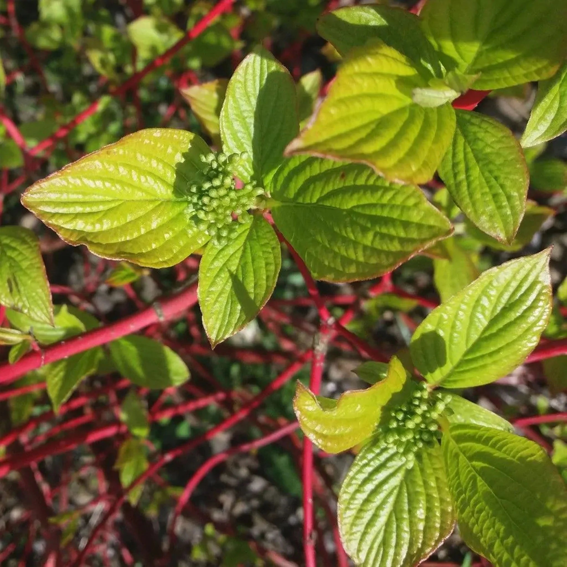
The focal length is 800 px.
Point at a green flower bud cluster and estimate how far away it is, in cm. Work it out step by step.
Location: (220, 197)
Edges: (216, 242), (225, 154)
Span in pixels = sqrt((225 - 216)**2 + (242 - 154)**2) = 88 px
Actual span ~ 2.7 cm
Distance = focal length * actual span / span in pixels = 800 * 2.7 / 88 = 24.5 cm
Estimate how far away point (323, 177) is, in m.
0.235
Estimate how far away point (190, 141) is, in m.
0.250
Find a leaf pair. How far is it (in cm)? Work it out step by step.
Location: (298, 188)
Edges: (26, 191), (448, 222)
Span in pixels = sqrt((448 - 26)**2 + (222 - 191)**2) = 423 px
Actual span ~ 12.8 cm
Distance = focal length * actual span / span in pixels = 800 * 12.8 / 423 = 24.2 cm
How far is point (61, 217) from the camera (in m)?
0.236
